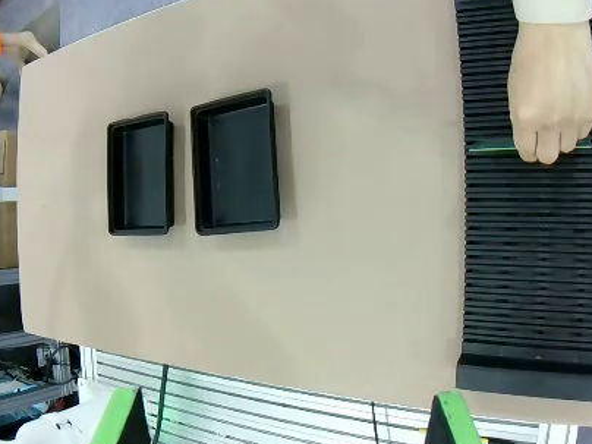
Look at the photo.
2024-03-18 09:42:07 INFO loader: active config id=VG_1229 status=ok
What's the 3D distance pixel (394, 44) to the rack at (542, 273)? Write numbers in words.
Thirty-three centimetres.
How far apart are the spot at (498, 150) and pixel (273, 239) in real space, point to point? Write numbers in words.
Thirty-two centimetres.
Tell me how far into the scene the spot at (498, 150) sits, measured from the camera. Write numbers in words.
Fifty-five centimetres.
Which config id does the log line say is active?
VG_1229
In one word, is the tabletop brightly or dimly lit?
Brightly
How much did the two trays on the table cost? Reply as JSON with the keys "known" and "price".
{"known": false, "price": null}
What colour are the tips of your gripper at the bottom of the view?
Bright green
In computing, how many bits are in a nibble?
Four bits
